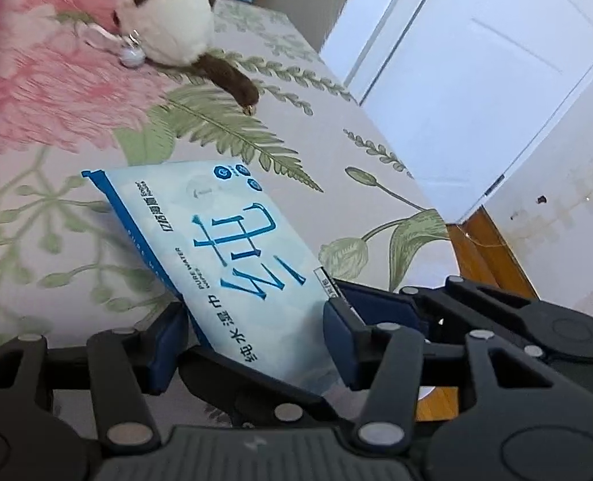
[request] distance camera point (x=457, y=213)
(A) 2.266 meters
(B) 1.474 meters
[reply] B
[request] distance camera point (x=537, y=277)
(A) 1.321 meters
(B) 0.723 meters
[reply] A
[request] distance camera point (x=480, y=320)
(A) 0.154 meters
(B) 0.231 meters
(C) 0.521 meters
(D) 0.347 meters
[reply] A
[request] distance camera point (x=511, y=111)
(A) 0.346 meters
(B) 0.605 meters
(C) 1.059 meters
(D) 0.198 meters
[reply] C
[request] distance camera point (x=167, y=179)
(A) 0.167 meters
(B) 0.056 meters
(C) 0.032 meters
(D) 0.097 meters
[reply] A
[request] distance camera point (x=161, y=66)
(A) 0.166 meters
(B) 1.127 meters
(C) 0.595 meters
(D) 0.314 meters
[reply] D
